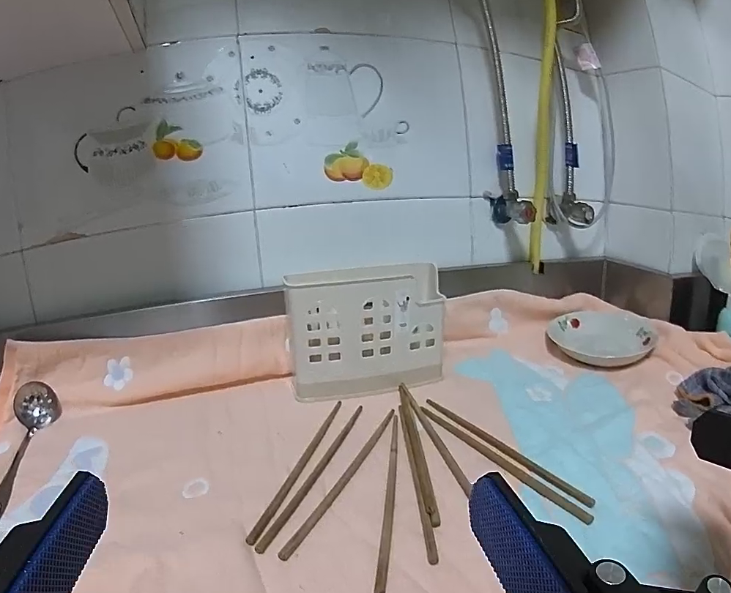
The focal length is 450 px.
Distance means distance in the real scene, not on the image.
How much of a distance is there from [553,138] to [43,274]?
814 millimetres

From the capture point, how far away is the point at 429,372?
0.565 m

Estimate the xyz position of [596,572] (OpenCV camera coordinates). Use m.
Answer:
(0.047, 0.050, 0.066)

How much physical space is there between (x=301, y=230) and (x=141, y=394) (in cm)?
30.7

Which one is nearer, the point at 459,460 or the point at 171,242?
the point at 459,460

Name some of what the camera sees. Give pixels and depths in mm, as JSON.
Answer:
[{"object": "metal slotted spoon", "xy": [21, 447], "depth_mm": 391}, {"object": "small bowl", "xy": [600, 339], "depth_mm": 659}, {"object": "cream perforated utensil holder", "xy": [364, 332], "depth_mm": 520}, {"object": "peach towel", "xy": [173, 579], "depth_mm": 246}]

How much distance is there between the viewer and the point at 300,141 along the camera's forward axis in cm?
58.4

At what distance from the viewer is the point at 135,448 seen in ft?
1.348

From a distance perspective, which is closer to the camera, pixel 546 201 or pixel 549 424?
pixel 549 424

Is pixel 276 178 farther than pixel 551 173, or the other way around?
pixel 551 173

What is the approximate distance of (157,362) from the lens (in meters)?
0.533

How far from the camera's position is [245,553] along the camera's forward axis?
10.96 inches

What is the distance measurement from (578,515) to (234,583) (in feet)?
0.886

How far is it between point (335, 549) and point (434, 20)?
0.706 m

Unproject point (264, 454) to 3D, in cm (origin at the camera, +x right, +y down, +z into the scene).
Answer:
(-9.5, 15.3, 41.0)

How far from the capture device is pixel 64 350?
490 millimetres

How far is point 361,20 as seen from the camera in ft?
1.879

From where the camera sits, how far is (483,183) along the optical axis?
2.265 ft
